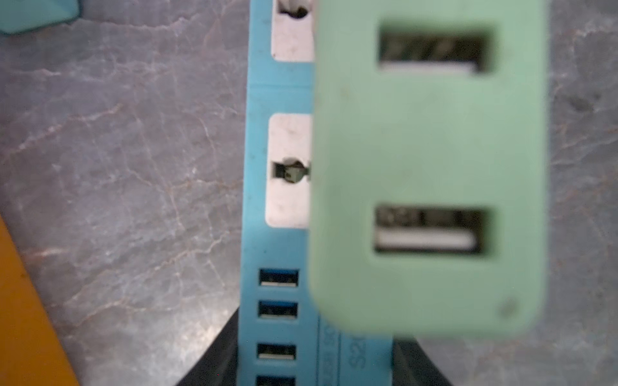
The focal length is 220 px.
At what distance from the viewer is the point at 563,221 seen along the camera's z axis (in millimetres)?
97

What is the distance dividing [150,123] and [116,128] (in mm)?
17

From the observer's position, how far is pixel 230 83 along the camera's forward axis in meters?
0.101

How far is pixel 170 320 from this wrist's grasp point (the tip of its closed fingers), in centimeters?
6.5

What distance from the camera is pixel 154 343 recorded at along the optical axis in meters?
0.100

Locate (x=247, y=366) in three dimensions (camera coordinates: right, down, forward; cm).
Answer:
(-2.0, 5.2, 6.6)

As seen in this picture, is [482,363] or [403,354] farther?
[482,363]

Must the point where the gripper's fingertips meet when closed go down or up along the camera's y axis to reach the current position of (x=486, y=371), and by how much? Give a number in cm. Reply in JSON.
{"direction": "down", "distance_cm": 2.7}

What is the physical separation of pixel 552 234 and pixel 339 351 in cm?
10.7

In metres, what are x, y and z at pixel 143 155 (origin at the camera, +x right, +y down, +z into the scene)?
(-0.079, -0.013, 0.102)

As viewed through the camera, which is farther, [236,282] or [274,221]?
[236,282]

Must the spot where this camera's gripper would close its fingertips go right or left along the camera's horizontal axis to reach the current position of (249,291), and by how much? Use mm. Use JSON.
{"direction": "left", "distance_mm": 18}

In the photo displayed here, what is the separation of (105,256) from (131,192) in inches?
1.21

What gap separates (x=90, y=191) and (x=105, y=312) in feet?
0.174

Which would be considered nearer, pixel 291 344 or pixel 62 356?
pixel 291 344

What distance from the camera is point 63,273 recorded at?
0.334ft

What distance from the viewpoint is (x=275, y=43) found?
0.067 metres

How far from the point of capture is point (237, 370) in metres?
0.066

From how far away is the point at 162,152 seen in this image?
3.99 inches

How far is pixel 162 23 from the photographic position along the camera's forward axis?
102 millimetres

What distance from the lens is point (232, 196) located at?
0.329 feet

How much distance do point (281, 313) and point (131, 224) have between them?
8.5 cm

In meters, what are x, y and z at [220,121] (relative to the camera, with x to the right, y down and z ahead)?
(-0.043, -0.028, 0.101)

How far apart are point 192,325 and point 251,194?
0.250ft

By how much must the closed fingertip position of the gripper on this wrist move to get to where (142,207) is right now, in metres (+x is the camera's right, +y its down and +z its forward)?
(-0.078, -0.041, 0.007)
